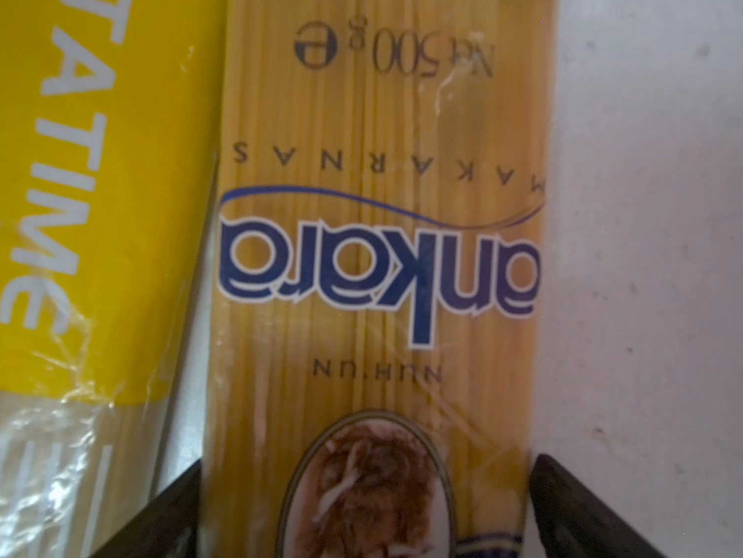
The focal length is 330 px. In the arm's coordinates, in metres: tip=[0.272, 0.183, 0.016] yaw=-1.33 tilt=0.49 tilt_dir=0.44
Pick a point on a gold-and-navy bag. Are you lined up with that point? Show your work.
Gold-and-navy bag: at (374, 244)
Where the gripper would land: (363, 474)
Error right in the picture ≈ 0.005 m
Error up in the picture ≈ 0.058 m
Picture right, in the arm's axes = (cos(yaw), sin(yaw)) = (cos(-1.33), sin(-1.33)) = (0.238, -0.971)
Picture up, in the arm's axes = (-sin(yaw), cos(yaw)) = (0.971, 0.238)
Move = error right * picture right + error up * picture up = 0.005 * (0.238, -0.971) + 0.058 * (0.971, 0.238) = (0.058, 0.009) m
New position = tip + move = (0.272, 0.183) + (0.058, 0.009) = (0.330, 0.192) m
Distance to move = sqrt(0.058^2 + 0.009^2) = 0.059 m
Lined up (within 0.02 m)? 0.059 >= 0.02, so no
